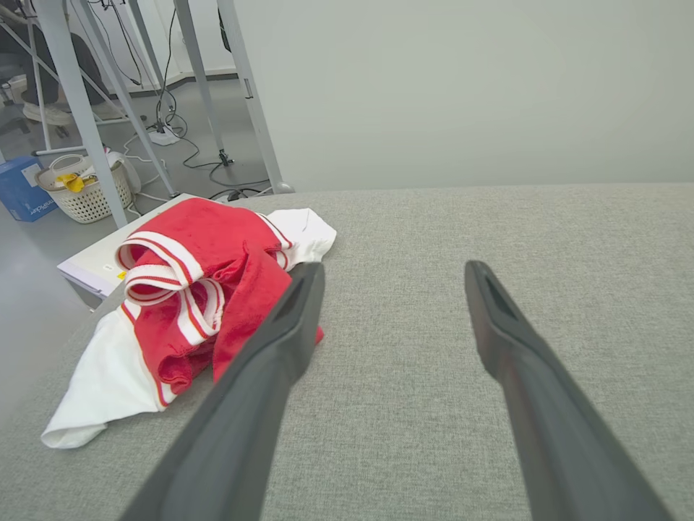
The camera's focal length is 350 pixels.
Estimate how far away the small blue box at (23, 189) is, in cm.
100.1
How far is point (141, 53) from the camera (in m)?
2.011
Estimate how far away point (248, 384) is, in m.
0.071
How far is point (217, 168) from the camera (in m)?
1.307
